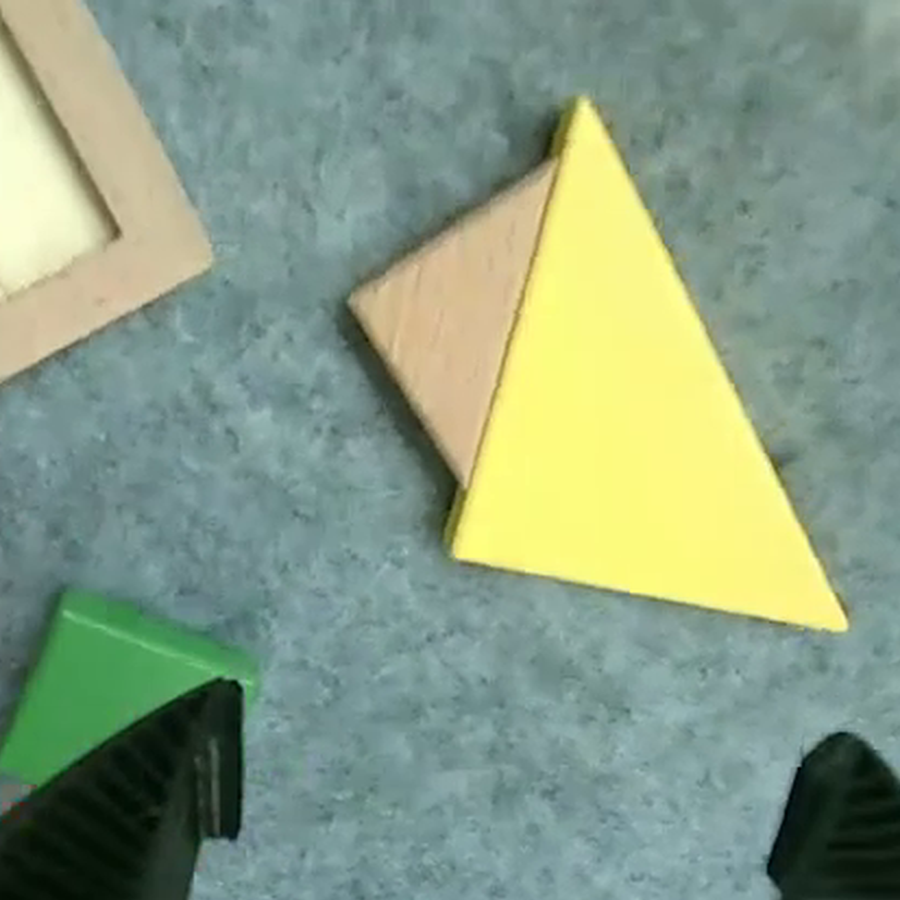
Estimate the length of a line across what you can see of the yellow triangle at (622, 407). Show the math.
True span ~ 3.9 cm
Edges: (471, 482), (718, 361)
Span in pixels = sqrt((718 - 471)**2 + (482 - 361)**2) = 275 px
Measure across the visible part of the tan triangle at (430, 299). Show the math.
True span ~ 2.1 cm
Edges: (368, 281), (510, 323)
Span in pixels = sqrt((510 - 368)**2 + (323 - 281)**2) = 148 px
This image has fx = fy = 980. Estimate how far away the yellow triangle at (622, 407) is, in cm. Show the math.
Depth = focal length * true span / span in pixels = 980 * 3.9 / 275 = 13.9 cm
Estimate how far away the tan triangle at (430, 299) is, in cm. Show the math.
Depth = focal length * true span / span in pixels = 980 * 2.1 / 148 = 13.9 cm
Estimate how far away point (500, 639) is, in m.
0.17
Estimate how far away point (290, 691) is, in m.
0.17
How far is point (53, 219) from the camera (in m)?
0.14
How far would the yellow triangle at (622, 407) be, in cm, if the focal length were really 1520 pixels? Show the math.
Depth = focal length * true span / span in pixels = 1520 * 3.9 / 275 = 21.6 cm
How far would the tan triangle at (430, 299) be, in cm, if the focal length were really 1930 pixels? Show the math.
Depth = focal length * true span / span in pixels = 1930 * 2.1 / 148 = 27.4 cm
